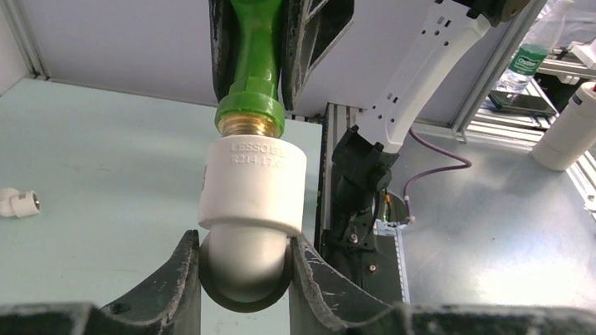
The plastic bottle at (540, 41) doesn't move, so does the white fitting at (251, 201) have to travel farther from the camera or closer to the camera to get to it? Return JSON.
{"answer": "farther"}

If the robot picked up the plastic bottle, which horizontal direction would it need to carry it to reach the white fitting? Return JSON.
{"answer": "left"}

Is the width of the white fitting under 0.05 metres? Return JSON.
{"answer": true}

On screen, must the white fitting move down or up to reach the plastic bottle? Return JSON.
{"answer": "up"}

